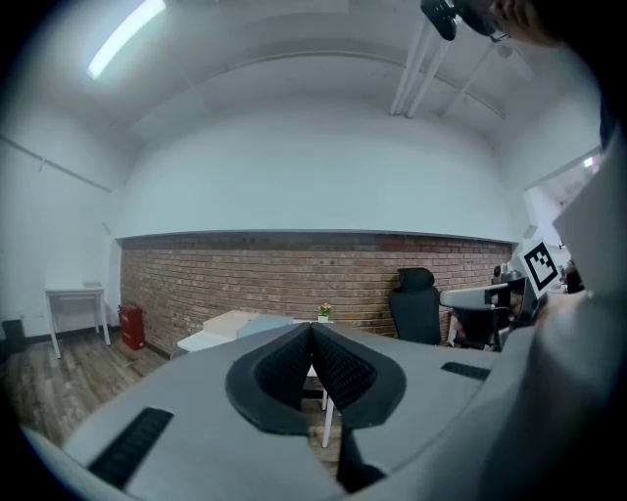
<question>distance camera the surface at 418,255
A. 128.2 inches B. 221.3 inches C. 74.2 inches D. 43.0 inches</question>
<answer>D</answer>
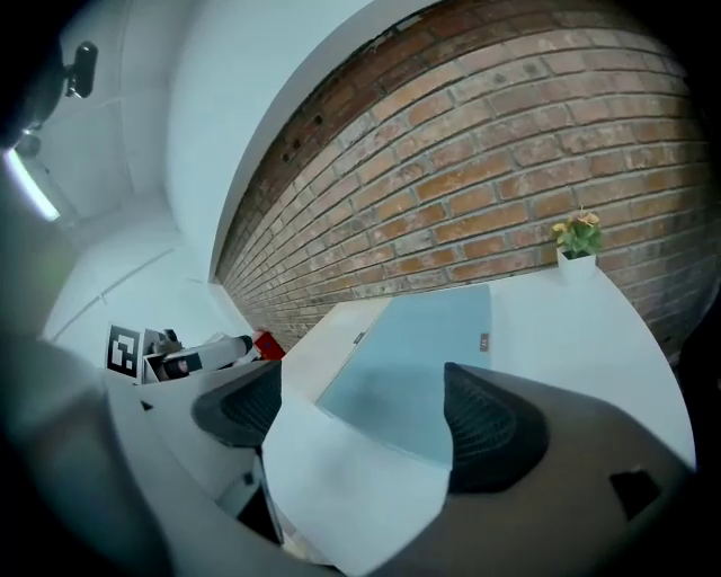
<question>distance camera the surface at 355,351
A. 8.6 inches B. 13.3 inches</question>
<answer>B</answer>
